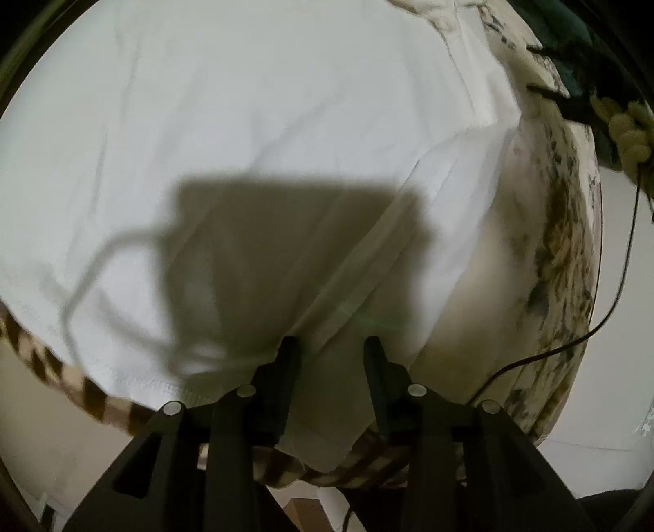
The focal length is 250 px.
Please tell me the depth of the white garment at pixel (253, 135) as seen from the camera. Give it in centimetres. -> about 8.7 centimetres
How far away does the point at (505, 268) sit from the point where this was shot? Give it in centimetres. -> about 15.5 centimetres
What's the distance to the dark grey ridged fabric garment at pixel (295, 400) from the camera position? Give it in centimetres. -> not in this picture
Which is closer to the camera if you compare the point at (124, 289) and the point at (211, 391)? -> the point at (124, 289)
